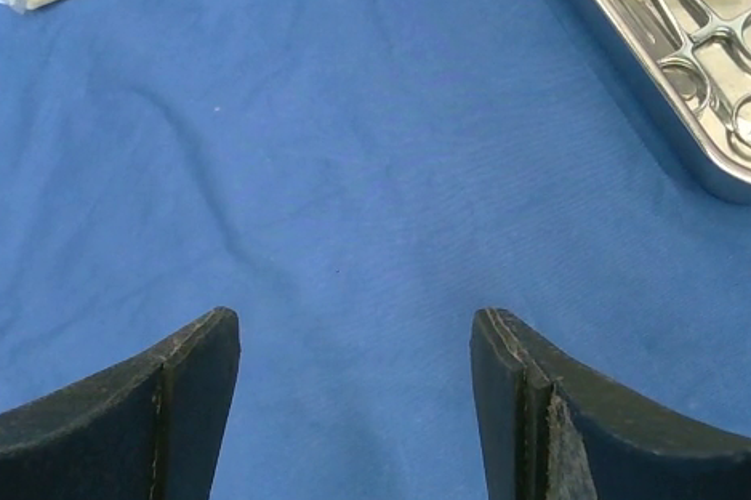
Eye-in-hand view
To be level with the tray at pixel [706, 170], the gripper must still advance 9.6 cm.
In the left-right direction, the tray at pixel [706, 170] is displaced from the claw by 13.5 cm to the right.
